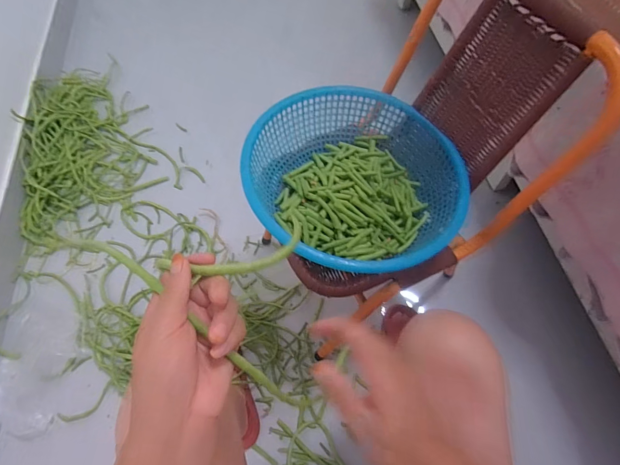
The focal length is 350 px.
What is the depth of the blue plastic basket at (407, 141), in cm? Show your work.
Opposite edges: (240, 179), (469, 179)
Actual span ~ 36.8 cm
Span in pixels = 469 - 240 = 229 px
Distance from the camera = focal length * actual span / span in pixels = 350 * 36.8 / 229 = 56.2 cm
